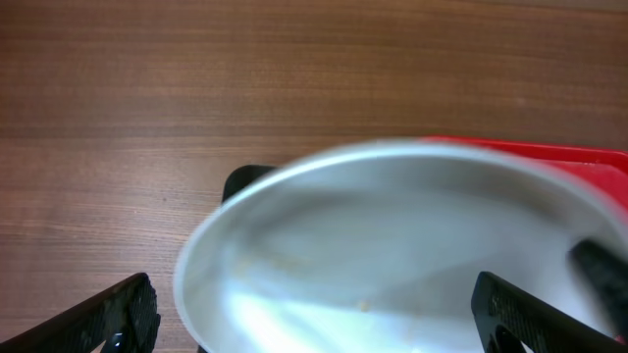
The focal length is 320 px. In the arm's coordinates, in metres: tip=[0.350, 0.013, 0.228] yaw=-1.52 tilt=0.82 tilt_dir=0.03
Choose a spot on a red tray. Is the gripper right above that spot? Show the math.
Red tray: at (599, 165)
Where the gripper would land: (307, 296)
Error right in the picture: about 0.346 m
Error up in the picture: about 0.151 m
Picture right, in the arm's axes = (cos(yaw), sin(yaw)) = (cos(-1.52), sin(-1.52)) = (0.051, -0.999)
Picture up, in the arm's axes = (-sin(yaw), cos(yaw)) = (0.999, 0.051)
Move = error right * picture right + error up * picture up = 0.346 * (0.051, -0.999) + 0.151 * (0.999, 0.051) = (0.168, -0.338) m
Goal = tip + move = (0.350, 0.013) + (0.168, -0.338) = (0.518, -0.325) m
Distance to move = sqrt(0.168^2 + (-0.338)^2) = 0.377 m
Lined up (within 0.02 m)? 0.377 >= 0.02, so no
